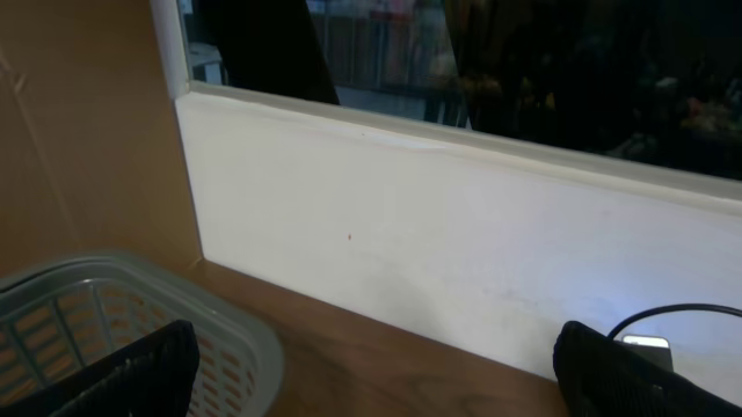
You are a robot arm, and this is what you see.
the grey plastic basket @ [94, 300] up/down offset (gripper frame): Down 0.198 m
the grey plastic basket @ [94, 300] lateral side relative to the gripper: Left
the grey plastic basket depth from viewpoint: 0.409 m
